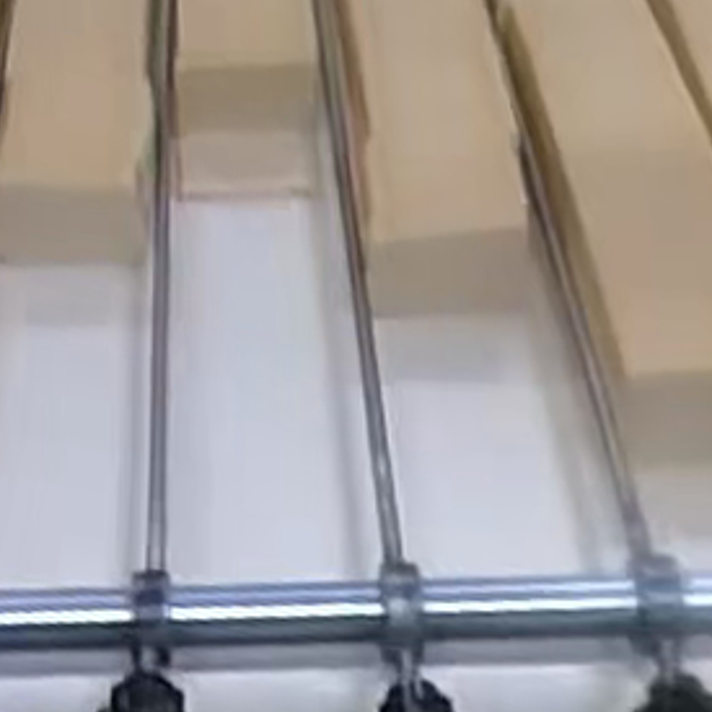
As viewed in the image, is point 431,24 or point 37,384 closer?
point 37,384

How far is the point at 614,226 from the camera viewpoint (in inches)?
33.58

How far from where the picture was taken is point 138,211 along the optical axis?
848 mm

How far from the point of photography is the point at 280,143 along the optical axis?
0.934m

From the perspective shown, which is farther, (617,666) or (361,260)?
(361,260)

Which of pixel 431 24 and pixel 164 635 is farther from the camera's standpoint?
pixel 431 24

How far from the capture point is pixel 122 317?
845mm

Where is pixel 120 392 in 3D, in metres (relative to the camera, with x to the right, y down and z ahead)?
(-0.118, 0.018, 0.857)

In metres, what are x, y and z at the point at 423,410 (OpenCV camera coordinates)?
(0.031, 0.025, 0.822)

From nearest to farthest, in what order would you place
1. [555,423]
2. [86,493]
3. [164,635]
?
[164,635] → [555,423] → [86,493]

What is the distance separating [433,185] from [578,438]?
145 millimetres

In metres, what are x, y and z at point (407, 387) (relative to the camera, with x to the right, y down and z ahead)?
(0.024, 0.014, 0.821)

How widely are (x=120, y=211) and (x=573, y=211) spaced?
0.221m

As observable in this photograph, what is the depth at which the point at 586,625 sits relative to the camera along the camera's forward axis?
2.175 feet

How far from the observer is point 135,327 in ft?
2.775

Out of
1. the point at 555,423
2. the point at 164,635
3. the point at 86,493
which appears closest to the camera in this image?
the point at 164,635

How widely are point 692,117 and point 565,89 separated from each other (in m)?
0.072

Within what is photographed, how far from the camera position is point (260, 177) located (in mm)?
936

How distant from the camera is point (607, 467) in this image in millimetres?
765

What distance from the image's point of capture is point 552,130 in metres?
0.877

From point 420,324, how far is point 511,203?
73 millimetres

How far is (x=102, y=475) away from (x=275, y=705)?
225 millimetres

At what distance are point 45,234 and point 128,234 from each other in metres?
0.042
